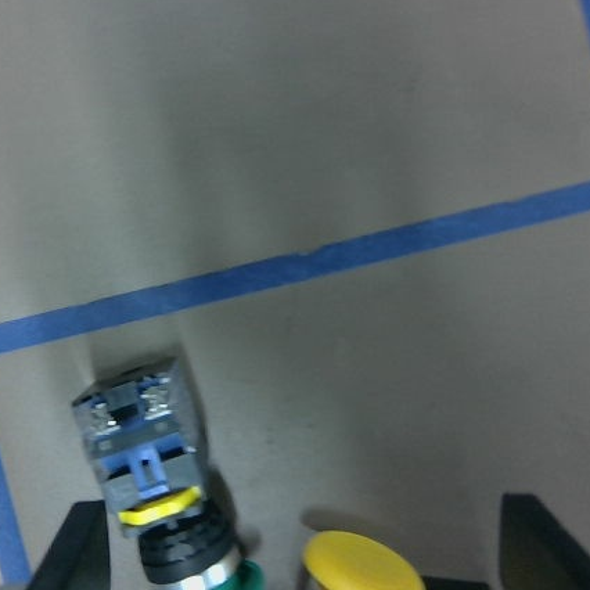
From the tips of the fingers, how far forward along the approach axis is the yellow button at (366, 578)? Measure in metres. 0.029
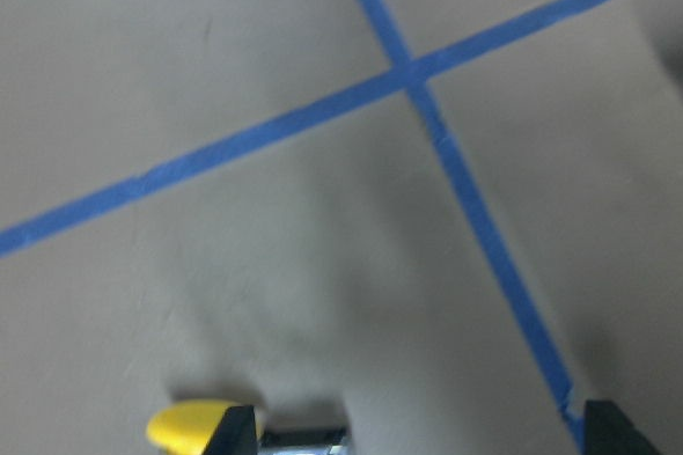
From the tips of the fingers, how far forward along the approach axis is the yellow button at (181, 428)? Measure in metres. 0.020
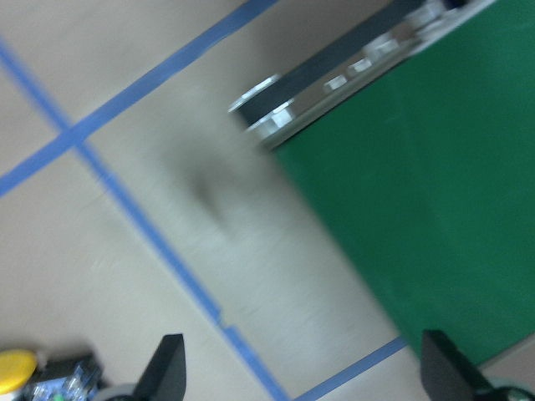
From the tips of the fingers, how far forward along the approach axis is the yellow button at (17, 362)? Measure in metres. 0.077
